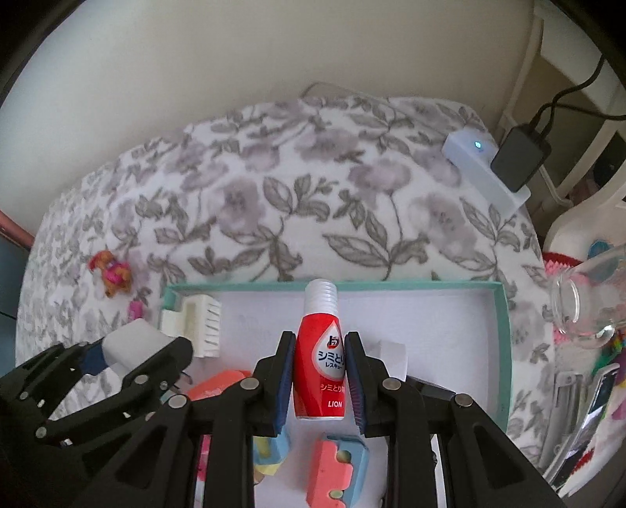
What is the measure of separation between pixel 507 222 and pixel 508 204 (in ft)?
0.07

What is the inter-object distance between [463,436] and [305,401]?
0.214 ft

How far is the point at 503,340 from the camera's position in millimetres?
147

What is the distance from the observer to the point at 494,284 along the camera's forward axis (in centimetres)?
15.7

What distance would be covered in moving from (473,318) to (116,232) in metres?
0.46

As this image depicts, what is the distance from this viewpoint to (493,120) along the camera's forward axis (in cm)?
30.1

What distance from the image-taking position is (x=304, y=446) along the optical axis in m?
0.16

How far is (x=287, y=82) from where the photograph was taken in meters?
0.30

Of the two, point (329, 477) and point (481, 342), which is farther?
point (481, 342)

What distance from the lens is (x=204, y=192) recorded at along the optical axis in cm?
25.7

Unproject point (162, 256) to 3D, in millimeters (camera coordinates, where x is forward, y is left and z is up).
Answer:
(225, 170, 21)

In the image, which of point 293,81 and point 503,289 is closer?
point 503,289

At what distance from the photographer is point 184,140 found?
31.0cm

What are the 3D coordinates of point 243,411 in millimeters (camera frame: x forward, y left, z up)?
(63, 23, -42)

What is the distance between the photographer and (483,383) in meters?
0.16

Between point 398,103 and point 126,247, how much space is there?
441 millimetres

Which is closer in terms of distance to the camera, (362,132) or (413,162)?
(413,162)

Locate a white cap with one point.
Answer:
(321, 299)
